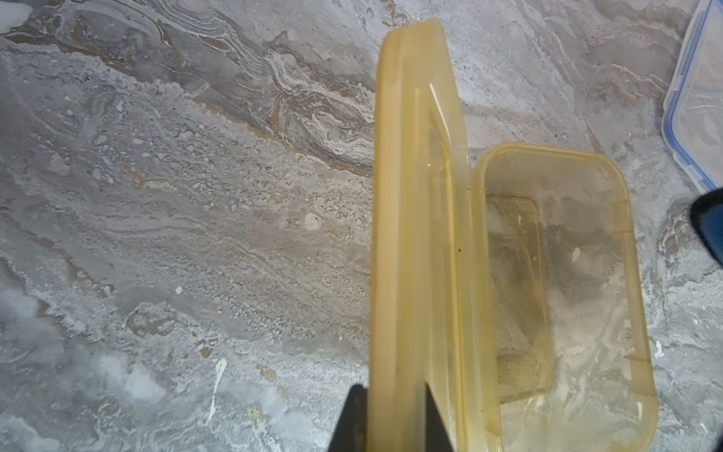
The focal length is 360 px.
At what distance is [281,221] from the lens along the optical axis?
21.7 centimetres

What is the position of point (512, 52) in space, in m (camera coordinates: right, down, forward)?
(0.127, -0.136, 0.278)

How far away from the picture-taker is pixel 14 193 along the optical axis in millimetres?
184

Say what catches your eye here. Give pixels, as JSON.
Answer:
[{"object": "yellow box", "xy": [568, 312]}, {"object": "yellow lid", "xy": [412, 202]}]

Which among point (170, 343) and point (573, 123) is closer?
point (170, 343)

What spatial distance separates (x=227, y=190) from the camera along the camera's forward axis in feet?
0.69

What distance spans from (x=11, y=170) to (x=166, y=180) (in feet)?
0.21

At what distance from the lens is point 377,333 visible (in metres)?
0.08

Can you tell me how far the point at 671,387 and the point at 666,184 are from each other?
6.80 inches

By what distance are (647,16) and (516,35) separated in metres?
0.19

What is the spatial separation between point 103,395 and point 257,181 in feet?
0.39

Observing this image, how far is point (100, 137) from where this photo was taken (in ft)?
0.64

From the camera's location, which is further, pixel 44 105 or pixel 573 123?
pixel 573 123

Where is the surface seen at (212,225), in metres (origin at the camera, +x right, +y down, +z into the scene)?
(-0.081, -0.001, 0.206)

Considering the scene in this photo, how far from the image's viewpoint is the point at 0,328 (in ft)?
0.59

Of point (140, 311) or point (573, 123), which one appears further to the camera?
point (573, 123)

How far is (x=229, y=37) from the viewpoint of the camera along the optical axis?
21.6 cm

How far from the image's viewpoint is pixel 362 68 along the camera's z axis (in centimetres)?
23.9
